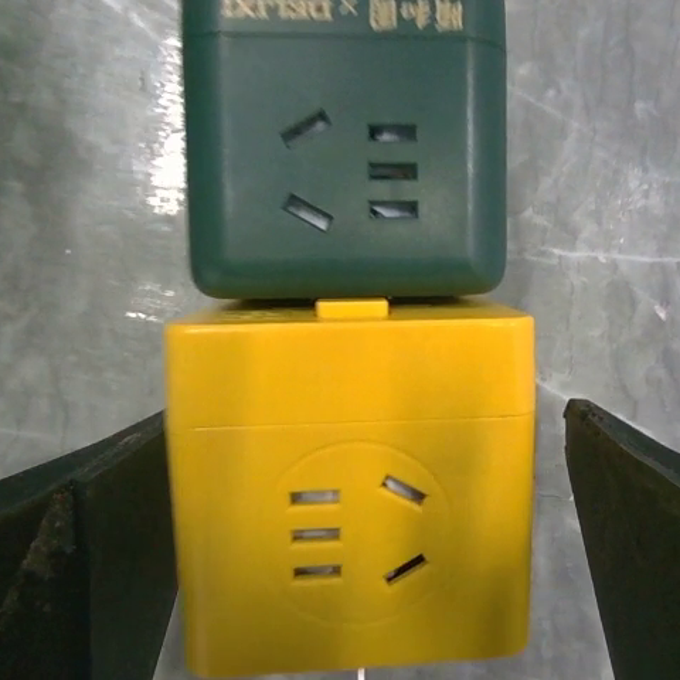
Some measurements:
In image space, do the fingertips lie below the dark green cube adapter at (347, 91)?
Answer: Yes.
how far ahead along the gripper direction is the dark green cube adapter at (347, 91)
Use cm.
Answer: Estimated 1.5 centimeters.
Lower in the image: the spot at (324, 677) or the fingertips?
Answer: In the image, the spot at (324, 677) appears lower than the fingertips.
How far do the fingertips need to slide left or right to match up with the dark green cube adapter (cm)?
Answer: 0.5 centimeters left, roughly.
